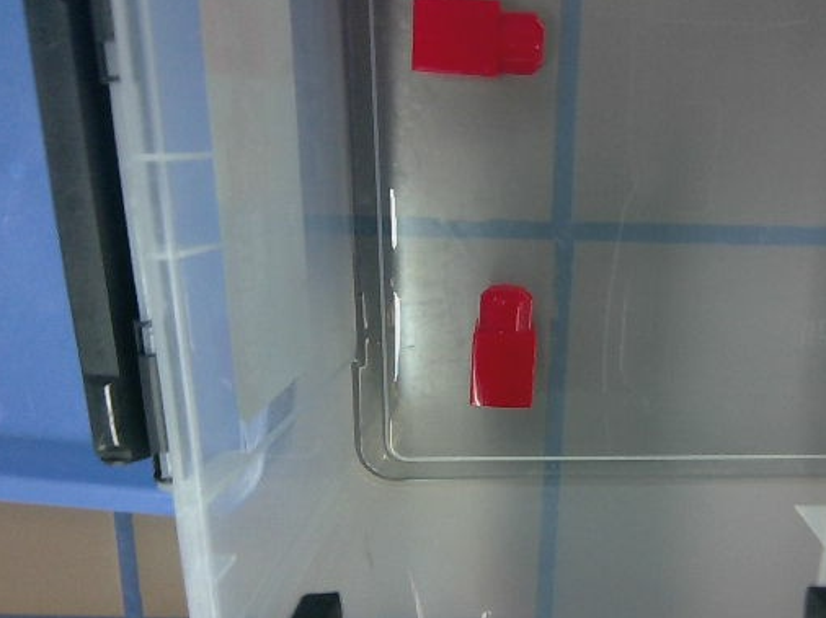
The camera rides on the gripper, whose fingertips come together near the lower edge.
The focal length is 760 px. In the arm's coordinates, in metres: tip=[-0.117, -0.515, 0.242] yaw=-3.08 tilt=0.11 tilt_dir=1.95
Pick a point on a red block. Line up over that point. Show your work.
Red block: at (503, 335)
Spot straight below the gripper: (524, 360)
Gap right in the image: about -0.009 m
Gap up in the image: about 0.012 m
Image right, in the arm's axes = (cos(yaw), sin(yaw)) = (cos(-3.08), sin(-3.08)) = (-0.998, -0.062)
Image up, in the arm's axes = (-sin(yaw), cos(yaw)) = (0.062, -0.998)
Move = gap right * image right + gap up * image up = -0.009 * (-0.998, -0.062) + 0.012 * (0.062, -0.998) = (0.010, -0.011) m
New position = tip + move = (-0.117, -0.515) + (0.010, -0.011) = (-0.107, -0.526) m
Distance to move = sqrt(0.010^2 + (-0.011)^2) = 0.015 m
Lined up before the move (within 0.02 m)? 0.015 < 0.02, so yes
